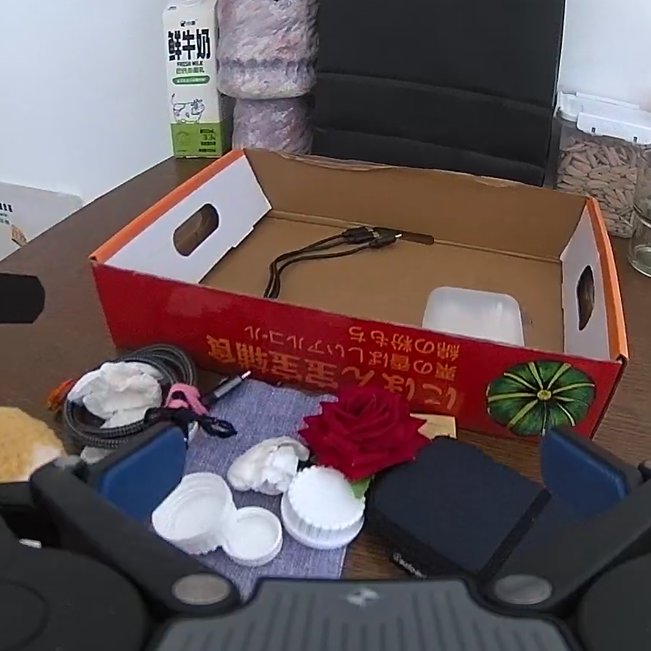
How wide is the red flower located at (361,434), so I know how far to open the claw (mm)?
Around 55mm.
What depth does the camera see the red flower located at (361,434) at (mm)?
Around 256mm.
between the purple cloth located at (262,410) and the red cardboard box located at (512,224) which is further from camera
The red cardboard box.
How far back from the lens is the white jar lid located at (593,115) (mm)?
Around 485mm.
